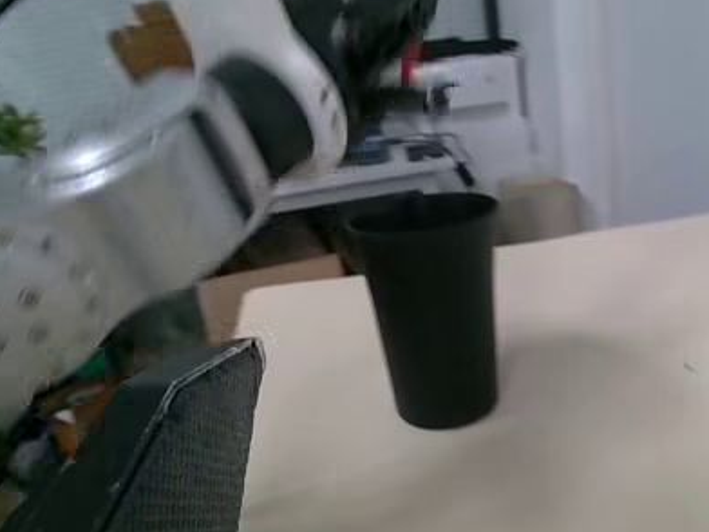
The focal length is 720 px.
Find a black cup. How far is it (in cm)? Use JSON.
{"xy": [434, 344], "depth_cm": 35.7}
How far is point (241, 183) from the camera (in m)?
0.250
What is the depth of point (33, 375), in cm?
22.2
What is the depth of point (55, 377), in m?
0.231
